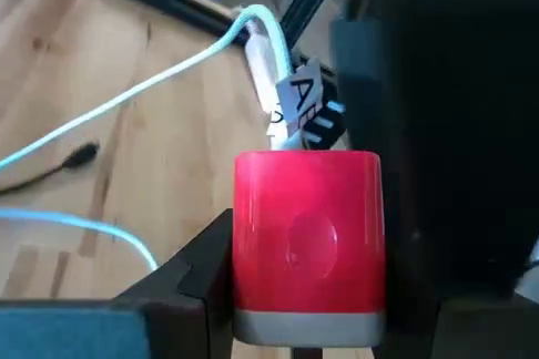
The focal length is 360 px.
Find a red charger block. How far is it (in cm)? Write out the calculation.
Position in the image: (307, 211)
Endpoints: (233, 248), (384, 248)
Span in pixels = 384 - 233 = 151 px
Actual span: about 3.0 cm
Distance = focal length * actual span / span in pixels = 360 * 3.0 / 151 = 7.2 cm
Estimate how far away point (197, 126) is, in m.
0.396
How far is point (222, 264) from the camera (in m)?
0.072
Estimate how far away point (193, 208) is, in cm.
30.9
